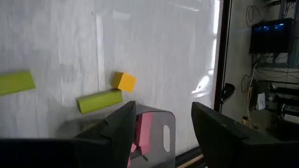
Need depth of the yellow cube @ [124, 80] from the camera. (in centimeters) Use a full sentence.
In camera coordinates, the yellow cube @ [124, 80] has a depth of 27.3 cm.
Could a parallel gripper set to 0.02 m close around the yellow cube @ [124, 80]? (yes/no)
no
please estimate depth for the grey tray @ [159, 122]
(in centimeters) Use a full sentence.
The distance from the camera to the grey tray @ [159, 122] is 36.8 cm.
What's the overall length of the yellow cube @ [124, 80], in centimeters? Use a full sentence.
Tip to tip, the yellow cube @ [124, 80] measures about 4.5 cm.
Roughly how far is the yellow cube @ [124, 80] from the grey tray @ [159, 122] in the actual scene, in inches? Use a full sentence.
The yellow cube @ [124, 80] and the grey tray @ [159, 122] sit about 6.0 in from each other.
